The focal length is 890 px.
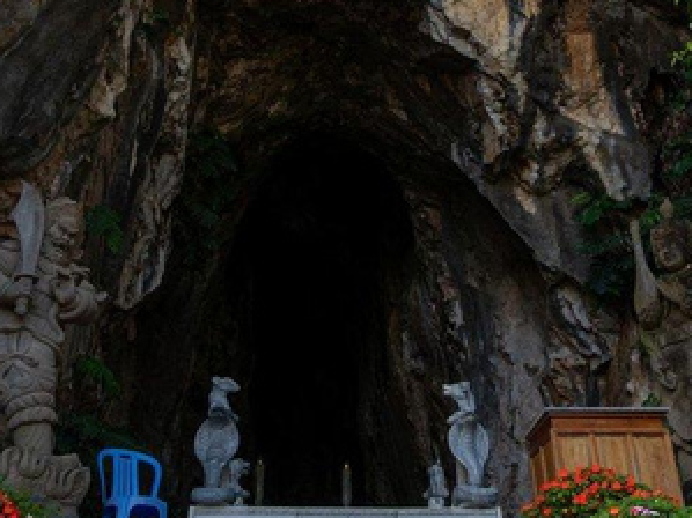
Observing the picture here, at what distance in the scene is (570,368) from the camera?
11088mm

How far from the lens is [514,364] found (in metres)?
11.9

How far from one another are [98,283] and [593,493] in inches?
212

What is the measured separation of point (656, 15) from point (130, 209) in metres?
6.76

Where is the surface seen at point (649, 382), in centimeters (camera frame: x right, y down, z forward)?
(334, 133, 989)

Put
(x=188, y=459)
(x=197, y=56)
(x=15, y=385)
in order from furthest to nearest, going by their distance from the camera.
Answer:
(x=188, y=459) > (x=197, y=56) > (x=15, y=385)

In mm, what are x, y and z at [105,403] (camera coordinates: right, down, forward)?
(-2394, 1407, 9068)

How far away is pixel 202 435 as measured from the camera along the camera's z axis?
28.3 ft

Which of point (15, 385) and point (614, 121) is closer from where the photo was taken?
point (15, 385)

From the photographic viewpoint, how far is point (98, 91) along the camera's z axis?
25.1ft

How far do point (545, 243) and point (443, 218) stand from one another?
2.29m

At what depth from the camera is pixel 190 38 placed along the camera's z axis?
10.1 m

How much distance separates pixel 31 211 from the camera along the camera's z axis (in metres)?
6.72

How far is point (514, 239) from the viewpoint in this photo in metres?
11.8

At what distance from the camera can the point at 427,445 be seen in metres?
13.8

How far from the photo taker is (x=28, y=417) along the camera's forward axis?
626 centimetres

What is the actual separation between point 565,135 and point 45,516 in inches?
311

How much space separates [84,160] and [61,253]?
3.71 feet

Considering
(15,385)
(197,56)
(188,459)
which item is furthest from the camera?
(188,459)

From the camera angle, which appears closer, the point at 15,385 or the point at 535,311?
the point at 15,385

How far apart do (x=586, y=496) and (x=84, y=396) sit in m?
5.13

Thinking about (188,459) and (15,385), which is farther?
(188,459)

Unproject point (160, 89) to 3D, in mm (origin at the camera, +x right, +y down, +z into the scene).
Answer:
(-1998, -1857, 9467)
